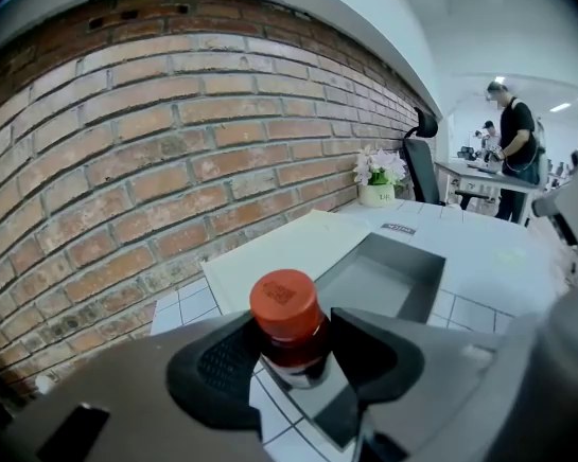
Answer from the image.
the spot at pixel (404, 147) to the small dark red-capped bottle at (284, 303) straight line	39.4 in
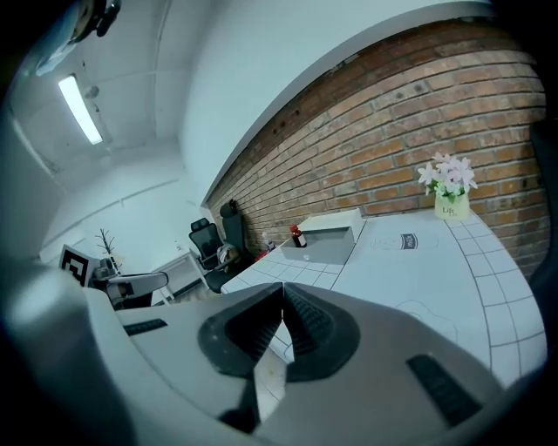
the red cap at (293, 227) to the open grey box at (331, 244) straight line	6.3 in
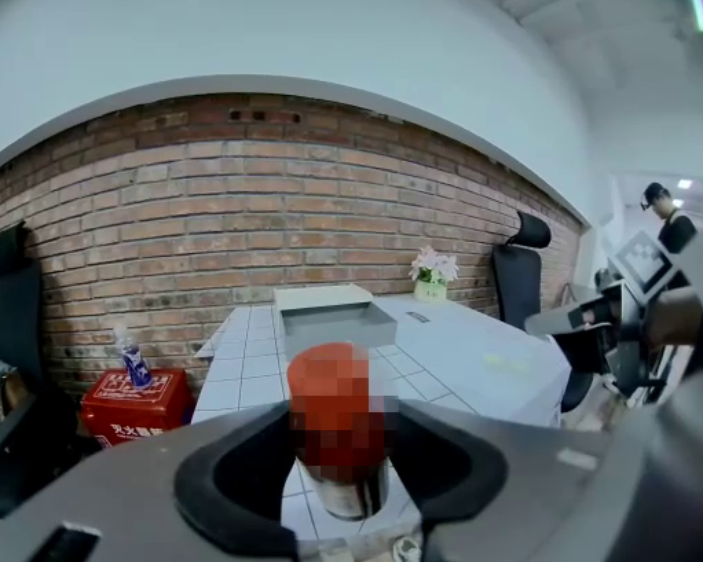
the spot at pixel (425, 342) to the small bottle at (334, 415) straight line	17.3 in
